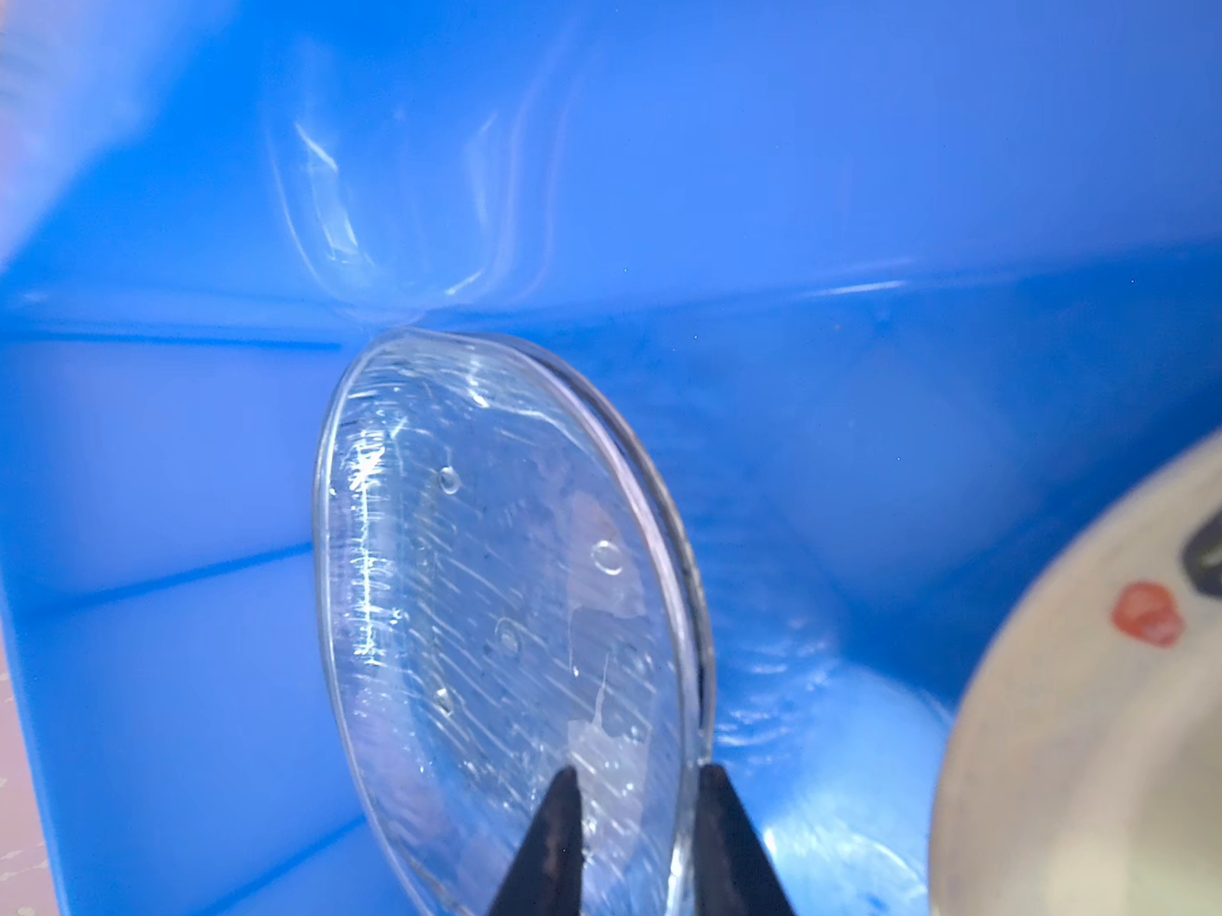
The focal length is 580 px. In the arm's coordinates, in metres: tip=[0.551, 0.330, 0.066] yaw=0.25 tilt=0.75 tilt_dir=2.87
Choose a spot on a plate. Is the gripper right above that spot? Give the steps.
Plate: at (1196, 802)
Going straight down, the gripper lands at: (665, 767)
Offset right in the picture: about 0.069 m
Offset up in the picture: about 0.013 m (measured parallel to the ground, though from here the point appears below the landing spot)
Picture right, in the arm's axes = (cos(yaw), sin(yaw)) = (cos(0.25), sin(0.25)) = (0.969, 0.247)
Picture up, in the arm's axes = (-sin(yaw), cos(yaw)) = (-0.247, 0.969)
Move = offset right * picture right + offset up * picture up = 0.069 * (0.969, 0.247) + 0.013 * (-0.247, 0.969) = (0.064, 0.030) m
New position = tip + move = (0.551, 0.330) + (0.064, 0.030) = (0.615, 0.360) m
Distance to move = sqrt(0.064^2 + 0.030^2) = 0.071 m
Lined up (within 0.02 m)? 0.071 >= 0.02, so no
